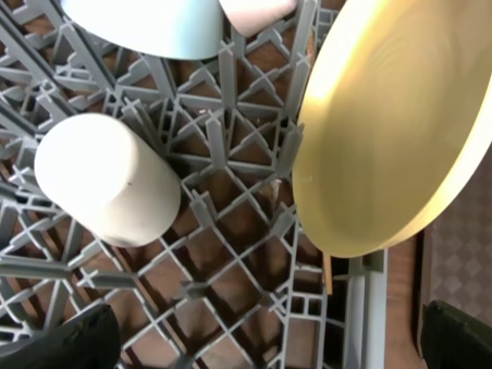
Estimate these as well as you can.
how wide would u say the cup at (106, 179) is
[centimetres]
5.8 cm.

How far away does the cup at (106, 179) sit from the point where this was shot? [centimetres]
19.2 cm.

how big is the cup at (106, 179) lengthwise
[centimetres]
9.9 cm.

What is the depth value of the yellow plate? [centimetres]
20.5 cm.

